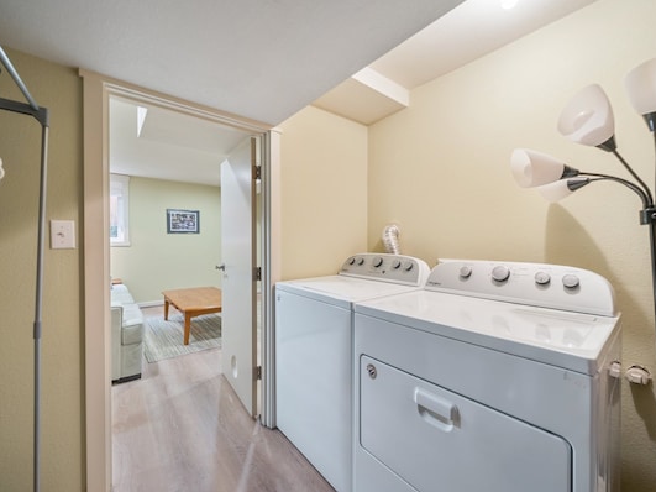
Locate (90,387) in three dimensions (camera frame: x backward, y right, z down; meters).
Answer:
(-1.24, -1.03, 0.62)

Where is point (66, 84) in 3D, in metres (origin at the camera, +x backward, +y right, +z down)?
(-1.17, -1.09, -0.68)

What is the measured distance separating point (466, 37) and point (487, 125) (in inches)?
18.8

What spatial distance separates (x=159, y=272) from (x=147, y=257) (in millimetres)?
334

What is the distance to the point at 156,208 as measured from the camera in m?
5.04

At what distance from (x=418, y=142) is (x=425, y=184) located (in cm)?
31

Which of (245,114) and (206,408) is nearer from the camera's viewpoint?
(245,114)

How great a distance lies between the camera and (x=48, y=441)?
3.86ft

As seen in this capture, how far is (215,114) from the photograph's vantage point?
5.08 ft

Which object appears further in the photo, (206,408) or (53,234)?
(206,408)

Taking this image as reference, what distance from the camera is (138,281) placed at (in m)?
4.89

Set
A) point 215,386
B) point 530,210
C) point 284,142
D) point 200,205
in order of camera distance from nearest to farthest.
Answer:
1. point 530,210
2. point 284,142
3. point 215,386
4. point 200,205

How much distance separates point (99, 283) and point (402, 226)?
178cm

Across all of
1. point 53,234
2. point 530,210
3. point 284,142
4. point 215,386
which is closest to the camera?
point 53,234

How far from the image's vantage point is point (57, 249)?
1.18m

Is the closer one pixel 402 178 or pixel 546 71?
pixel 546 71

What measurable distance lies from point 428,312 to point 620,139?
3.85ft

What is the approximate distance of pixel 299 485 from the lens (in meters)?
1.37

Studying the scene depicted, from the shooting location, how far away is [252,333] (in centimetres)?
183

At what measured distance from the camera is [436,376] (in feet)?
2.76

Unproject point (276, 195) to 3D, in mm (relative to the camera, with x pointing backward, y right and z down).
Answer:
(-1745, -323, -320)

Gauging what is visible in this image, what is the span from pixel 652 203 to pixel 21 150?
2.39 meters

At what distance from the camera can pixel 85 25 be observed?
3.09 ft
